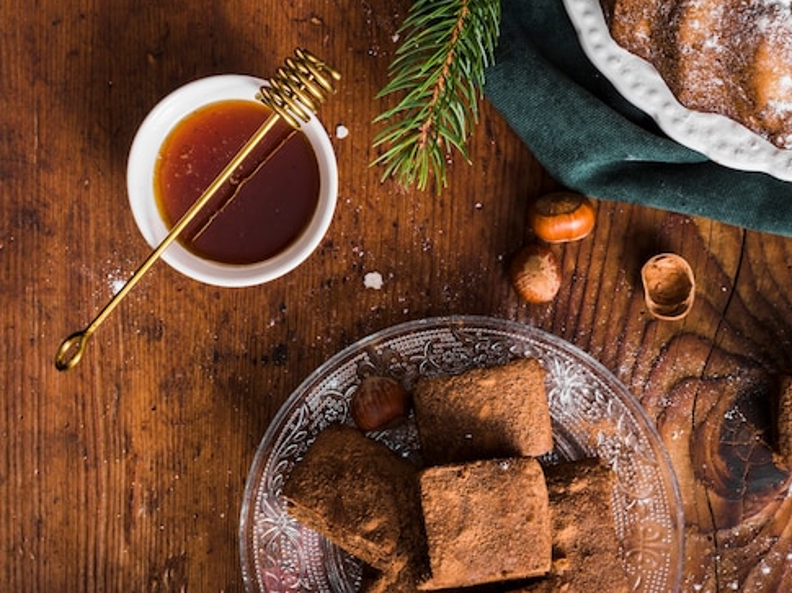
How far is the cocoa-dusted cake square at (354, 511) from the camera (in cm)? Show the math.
Edges: (293, 467), (425, 553)
Physical size ≈ 5.6 cm
Size in the image = √((425 − 293)² + (553 − 467)²) = 158 px
Focal length ≈ 1530 px
Distance = focal length × physical size ÷ size in the image = 1530 × 5.6 ÷ 158 = 54.2 cm
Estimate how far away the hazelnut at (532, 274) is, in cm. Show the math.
Edges: (536, 244), (536, 304)
Physical size ≈ 2.2 cm
Size in the image = 304 − 244 = 60 px
Distance = focal length × physical size ÷ size in the image = 1530 × 2.2 ÷ 60 = 56.1 cm
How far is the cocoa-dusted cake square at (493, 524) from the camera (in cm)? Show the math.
Edges: (424, 524), (552, 524)
Physical size ≈ 4.5 cm
Size in the image = 552 − 424 = 128 px
Distance = focal length × physical size ÷ size in the image = 1530 × 4.5 ÷ 128 = 53.8 cm
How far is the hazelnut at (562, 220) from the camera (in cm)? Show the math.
Edges: (528, 217), (595, 217)
Physical size ≈ 2.5 cm
Size in the image = 595 − 528 = 67 px
Distance = focal length × physical size ÷ size in the image = 1530 × 2.5 ÷ 67 = 57.1 cm
